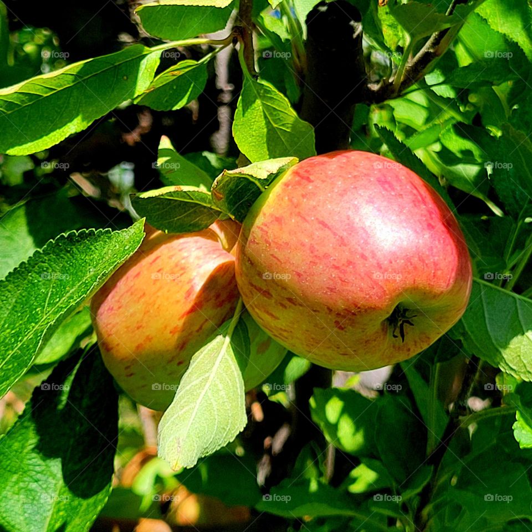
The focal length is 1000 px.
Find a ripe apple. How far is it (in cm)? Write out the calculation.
Position in the image: (352, 262)
Opposite edges: (241, 232), (469, 293)
Span in the image = sqrt((469 - 241)^2 + (293 - 232)^2) = 236 px
Real span: about 7.1 cm
Depth = focal length * real span / span in the image = 1000 * 7.1 / 236 = 30.1 cm
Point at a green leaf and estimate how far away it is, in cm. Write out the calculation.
Position in the image: (206, 402)
Opposite edges: (177, 468), (239, 326)
Span in the image = sqrt((239 - 177)^2 + (468 - 326)^2) = 155 px
Real span: about 4.7 cm
Depth = focal length * real span / span in the image = 1000 * 4.7 / 155 = 30.3 cm
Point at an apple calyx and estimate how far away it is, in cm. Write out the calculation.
Position in the image: (400, 320)
Opposite edges: (397, 337), (402, 305)
Span in the image = sqrt((402 - 397)^2 + (337 - 305)^2) = 32 px
Real span: about 1.0 cm
Depth = focal length * real span / span in the image = 1000 * 1.0 / 32 = 31.2 cm
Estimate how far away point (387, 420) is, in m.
0.415
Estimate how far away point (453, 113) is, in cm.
40.1
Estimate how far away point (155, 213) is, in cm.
32.4
